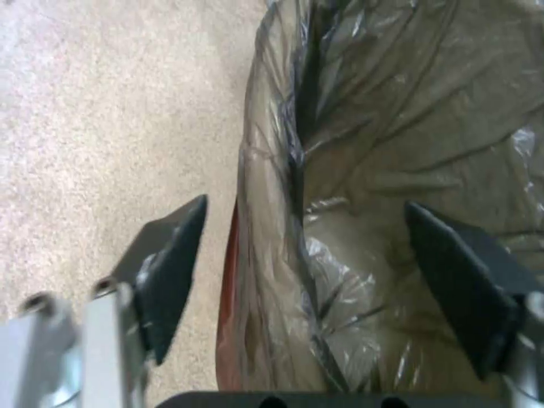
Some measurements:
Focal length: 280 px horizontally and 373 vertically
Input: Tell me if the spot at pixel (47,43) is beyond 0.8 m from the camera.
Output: no
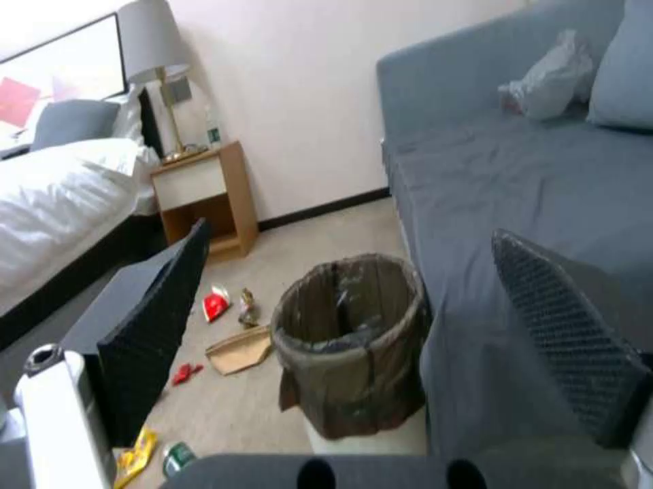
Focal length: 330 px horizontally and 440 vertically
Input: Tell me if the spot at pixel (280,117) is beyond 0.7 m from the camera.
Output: yes
